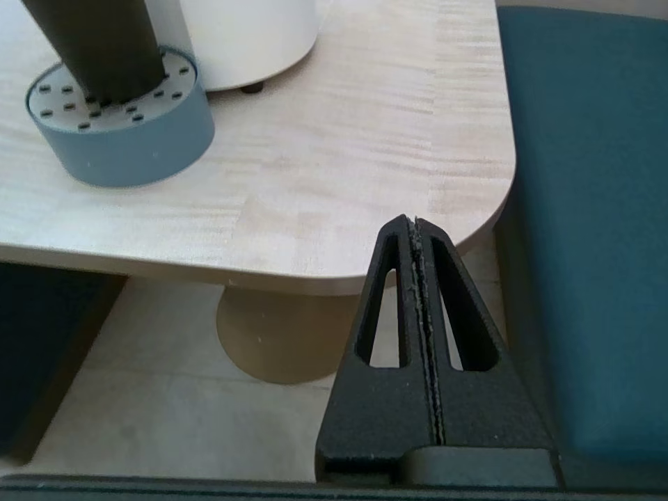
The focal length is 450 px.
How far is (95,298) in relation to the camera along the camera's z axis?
3.402ft

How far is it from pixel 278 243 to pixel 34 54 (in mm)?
376

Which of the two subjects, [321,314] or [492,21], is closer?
[492,21]

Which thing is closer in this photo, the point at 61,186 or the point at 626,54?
the point at 61,186

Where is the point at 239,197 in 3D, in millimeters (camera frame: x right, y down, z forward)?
(-67, -38, 330)

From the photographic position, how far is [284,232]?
307 mm

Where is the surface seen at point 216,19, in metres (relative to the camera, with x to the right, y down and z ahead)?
(-0.092, -0.183, 0.364)

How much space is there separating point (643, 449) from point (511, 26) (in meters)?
1.032

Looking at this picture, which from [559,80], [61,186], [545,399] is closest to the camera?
[61,186]

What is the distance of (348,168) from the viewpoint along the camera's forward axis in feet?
1.123

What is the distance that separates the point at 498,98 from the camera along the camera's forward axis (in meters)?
0.390

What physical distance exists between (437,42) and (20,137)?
39.0cm

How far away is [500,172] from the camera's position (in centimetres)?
33.3

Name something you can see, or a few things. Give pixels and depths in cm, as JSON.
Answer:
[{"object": "cup", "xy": [101, 44], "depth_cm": 30.7}]

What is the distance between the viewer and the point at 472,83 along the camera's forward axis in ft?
1.334

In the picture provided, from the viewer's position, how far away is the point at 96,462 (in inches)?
36.65

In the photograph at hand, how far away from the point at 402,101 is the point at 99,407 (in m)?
0.952

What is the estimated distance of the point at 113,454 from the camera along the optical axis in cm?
93.9
